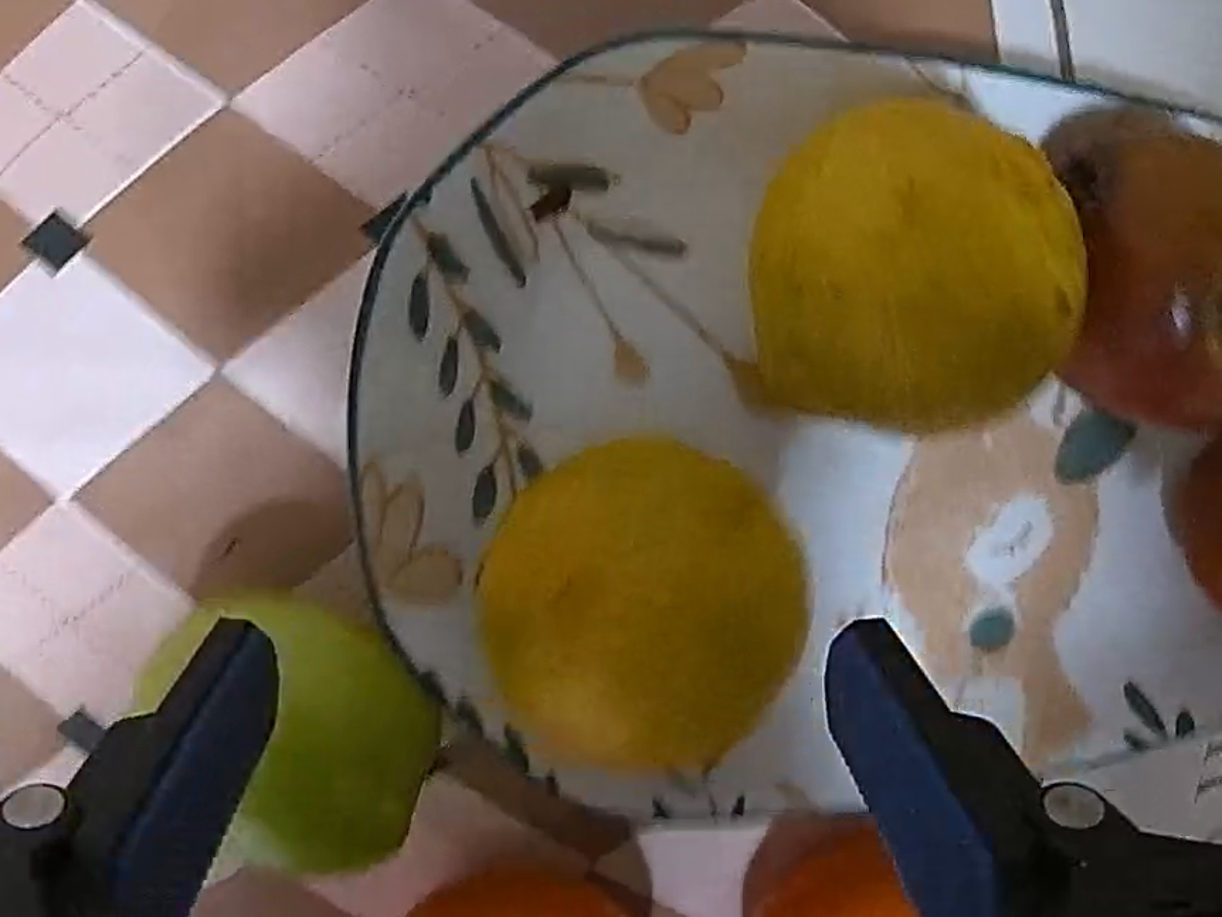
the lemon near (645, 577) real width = 5.5 cm
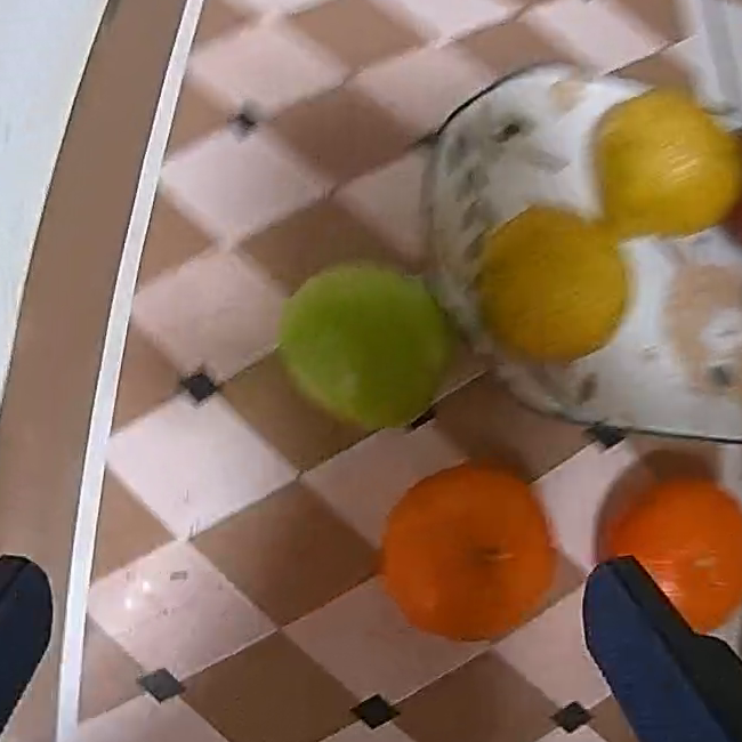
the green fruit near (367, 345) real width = 5.9 cm
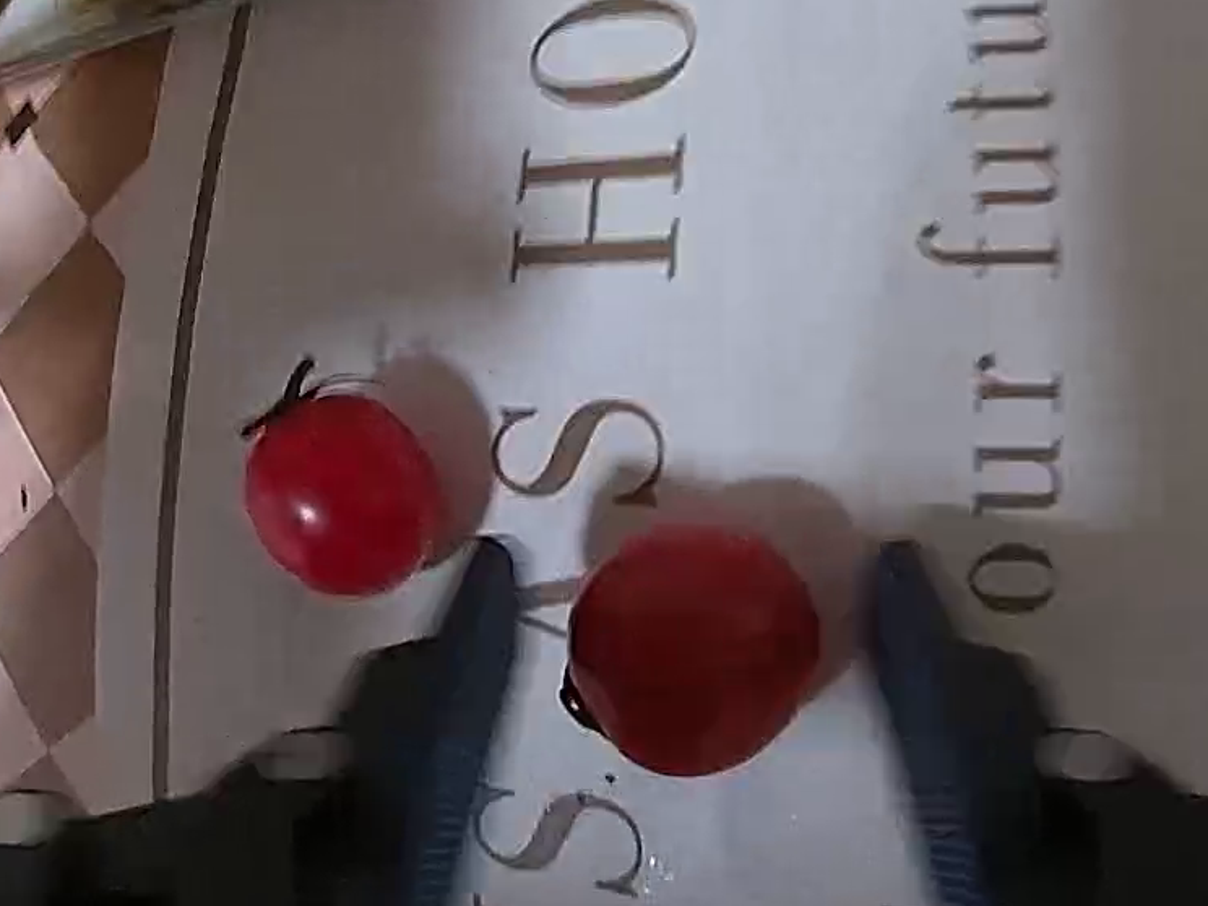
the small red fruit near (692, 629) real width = 3.0 cm
